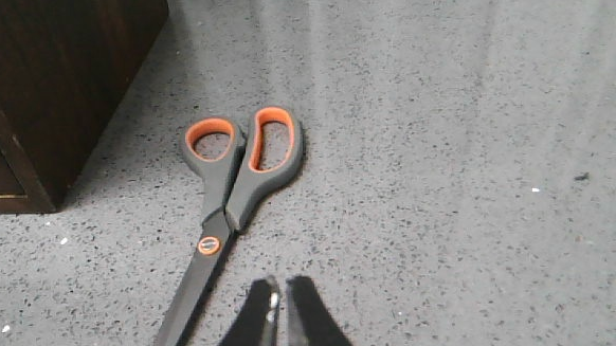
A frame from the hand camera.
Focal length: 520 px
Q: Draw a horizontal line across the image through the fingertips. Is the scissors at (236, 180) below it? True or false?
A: False.
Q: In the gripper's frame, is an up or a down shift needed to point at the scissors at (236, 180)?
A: Shift down.
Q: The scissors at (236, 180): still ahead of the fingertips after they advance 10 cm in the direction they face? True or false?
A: true
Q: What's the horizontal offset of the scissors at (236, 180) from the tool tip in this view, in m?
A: I'd say 0.024 m left.
